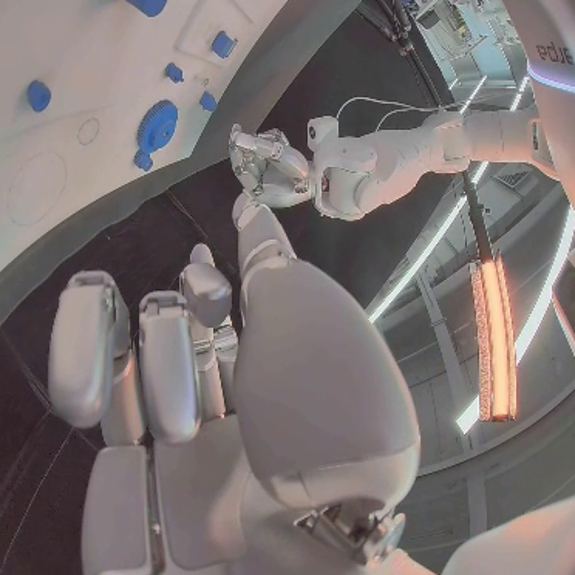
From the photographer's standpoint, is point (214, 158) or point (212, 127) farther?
point (214, 158)

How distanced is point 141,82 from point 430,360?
3.352 meters

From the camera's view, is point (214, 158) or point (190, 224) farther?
point (190, 224)

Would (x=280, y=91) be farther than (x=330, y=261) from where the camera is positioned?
No

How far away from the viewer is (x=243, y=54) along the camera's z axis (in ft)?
0.822

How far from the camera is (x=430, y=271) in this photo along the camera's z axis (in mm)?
2918

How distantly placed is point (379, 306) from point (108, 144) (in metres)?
2.858

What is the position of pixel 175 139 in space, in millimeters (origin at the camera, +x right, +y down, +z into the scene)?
(-179, -197, 277)

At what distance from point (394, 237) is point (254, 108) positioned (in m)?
1.110

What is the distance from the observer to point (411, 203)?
46.77 inches

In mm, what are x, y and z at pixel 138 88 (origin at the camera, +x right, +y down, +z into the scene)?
(-142, -161, 135)

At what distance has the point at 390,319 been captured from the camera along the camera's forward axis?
3033mm

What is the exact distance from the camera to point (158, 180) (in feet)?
1.047

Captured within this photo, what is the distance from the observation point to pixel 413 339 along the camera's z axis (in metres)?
2.682

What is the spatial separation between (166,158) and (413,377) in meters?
3.299

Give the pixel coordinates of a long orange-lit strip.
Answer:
(486, 345)

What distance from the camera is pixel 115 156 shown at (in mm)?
169

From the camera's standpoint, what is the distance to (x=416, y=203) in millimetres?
1191
